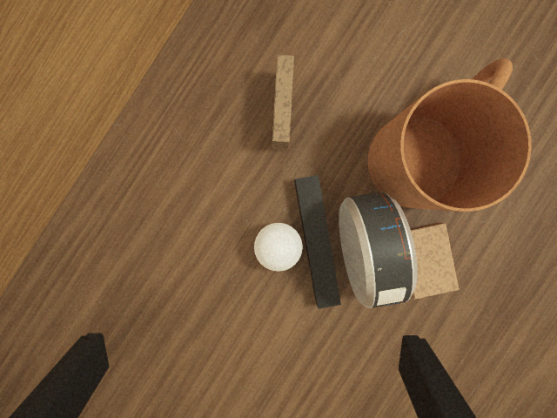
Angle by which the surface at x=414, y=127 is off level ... 0°
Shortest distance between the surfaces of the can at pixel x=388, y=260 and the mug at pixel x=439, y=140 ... 0.7 centimeters
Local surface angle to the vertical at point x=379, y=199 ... 27°
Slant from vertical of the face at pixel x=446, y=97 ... 1°
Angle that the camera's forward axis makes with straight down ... 1°
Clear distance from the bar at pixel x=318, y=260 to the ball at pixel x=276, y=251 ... 0.4 centimeters
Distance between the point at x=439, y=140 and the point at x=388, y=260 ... 14.3 centimeters
